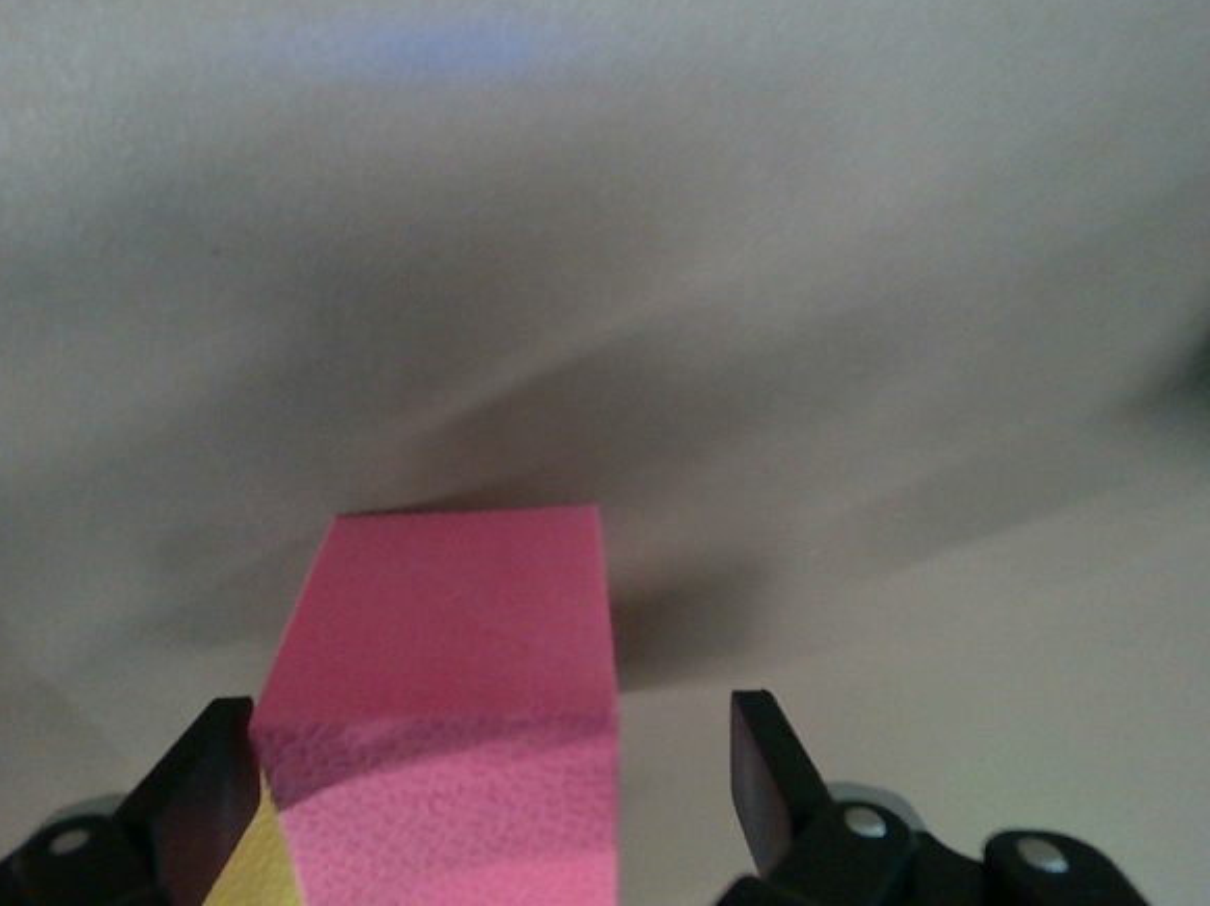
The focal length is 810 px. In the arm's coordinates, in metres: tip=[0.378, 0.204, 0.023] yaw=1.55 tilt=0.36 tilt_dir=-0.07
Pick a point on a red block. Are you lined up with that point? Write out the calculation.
Red block: at (452, 659)
Going straight down, the gripper lands at: (496, 703)
Gap right in the picture ≈ -0.006 m
Gap up in the picture ≈ 0.028 m
Picture right, in the arm's axes = (cos(yaw), sin(yaw)) = (cos(1.55), sin(1.55)) = (0.021, 1.000)
Picture up, in the arm's axes = (-sin(yaw), cos(yaw)) = (-1.000, 0.021)
Move = gap right * picture right + gap up * picture up = -0.006 * (0.021, 1.000) + 0.028 * (-1.000, 0.021) = (-0.028, -0.005) m
Target = tip + move = (0.378, 0.204) + (-0.028, -0.005) = (0.350, 0.199) m
Distance to move = sqrt((-0.028)^2 + (-0.005)^2) = 0.028 m
Lined up (within 0.02 m)? 0.028 >= 0.02, so no
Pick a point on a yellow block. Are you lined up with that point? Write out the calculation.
Yellow block: at (265, 855)
Going straight down, the gripper lands at: (496, 703)
Gap right in the picture ≈ -0.055 m
Gap up in the picture ≈ -0.047 m
Picture right, in the arm's axes = (cos(yaw), sin(yaw)) = (cos(1.55), sin(1.55)) = (0.021, 1.000)
Picture up, in the arm's axes = (-sin(yaw), cos(yaw)) = (-1.000, 0.021)
Move = gap right * picture right + gap up * picture up = -0.055 * (0.021, 1.000) + (-0.047) * (-1.000, 0.021) = (0.046, -0.056) m
Target = tip + move = (0.378, 0.204) + (0.046, -0.056) = (0.424, 0.148) m
Distance to move = sqrt(0.046^2 + (-0.056)^2) = 0.072 m
Lined up (within 0.02 m)? 0.072 >= 0.02, so no
